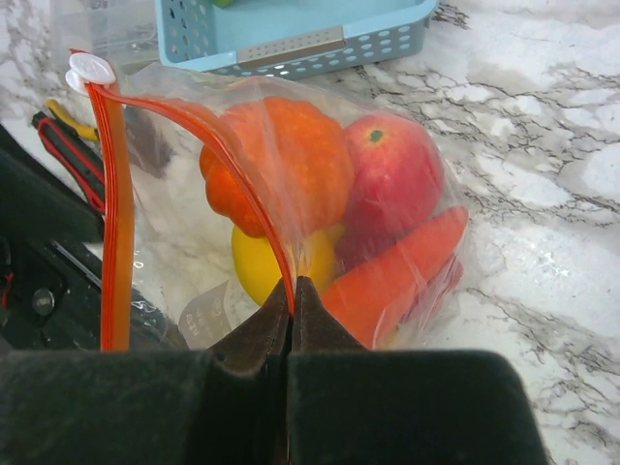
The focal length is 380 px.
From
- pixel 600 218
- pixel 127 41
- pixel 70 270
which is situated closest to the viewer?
pixel 600 218

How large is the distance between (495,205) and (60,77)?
47.5cm

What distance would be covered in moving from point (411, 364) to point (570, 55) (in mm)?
359

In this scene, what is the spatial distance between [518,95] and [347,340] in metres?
0.30

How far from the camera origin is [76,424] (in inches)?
1.19

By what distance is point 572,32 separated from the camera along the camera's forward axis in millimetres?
294

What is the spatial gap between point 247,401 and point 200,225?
347 millimetres

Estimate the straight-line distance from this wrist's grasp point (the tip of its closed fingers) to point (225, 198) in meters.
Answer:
0.05

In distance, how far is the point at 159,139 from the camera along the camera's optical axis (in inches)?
15.17

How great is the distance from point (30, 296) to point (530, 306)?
1.700 feet

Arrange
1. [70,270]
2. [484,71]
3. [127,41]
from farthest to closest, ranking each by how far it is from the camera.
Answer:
[70,270] → [127,41] → [484,71]

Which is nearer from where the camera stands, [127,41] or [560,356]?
[560,356]

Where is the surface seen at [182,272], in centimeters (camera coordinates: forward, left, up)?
(38.5, 13.2, -3.9)

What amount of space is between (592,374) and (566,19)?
10.95 inches

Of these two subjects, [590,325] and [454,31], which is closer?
[590,325]

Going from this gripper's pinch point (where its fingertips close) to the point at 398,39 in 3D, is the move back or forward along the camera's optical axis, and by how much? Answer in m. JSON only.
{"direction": "forward", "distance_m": 0.140}

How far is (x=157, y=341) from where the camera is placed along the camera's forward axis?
0.39m

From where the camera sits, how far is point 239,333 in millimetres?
90

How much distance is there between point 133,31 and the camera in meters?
0.37

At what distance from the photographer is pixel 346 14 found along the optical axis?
0.34m

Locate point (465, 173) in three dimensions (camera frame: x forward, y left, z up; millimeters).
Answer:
(315, -127, 51)

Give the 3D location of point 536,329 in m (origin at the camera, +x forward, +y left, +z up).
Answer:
(0.303, -0.180, -0.076)

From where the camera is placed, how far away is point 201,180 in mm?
377

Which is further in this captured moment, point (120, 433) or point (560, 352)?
point (560, 352)

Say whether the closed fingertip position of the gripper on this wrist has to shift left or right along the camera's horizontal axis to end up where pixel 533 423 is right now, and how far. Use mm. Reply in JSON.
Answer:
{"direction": "right", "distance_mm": 24}

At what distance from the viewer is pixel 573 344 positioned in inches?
11.63

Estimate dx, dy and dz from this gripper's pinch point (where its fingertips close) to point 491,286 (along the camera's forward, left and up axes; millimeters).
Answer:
(162, -153, -23)
